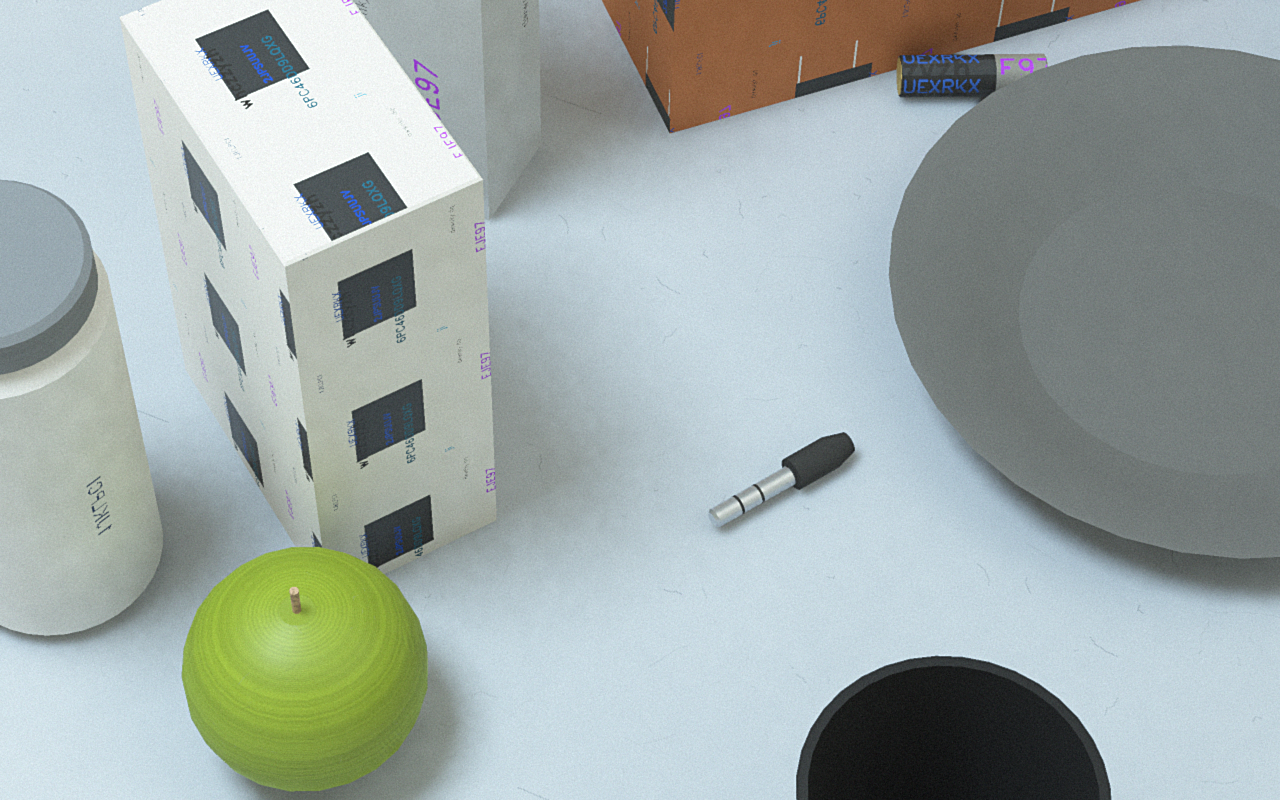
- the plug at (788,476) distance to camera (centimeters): 88.8
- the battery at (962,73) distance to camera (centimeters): 97.8
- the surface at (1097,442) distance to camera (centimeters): 90.1
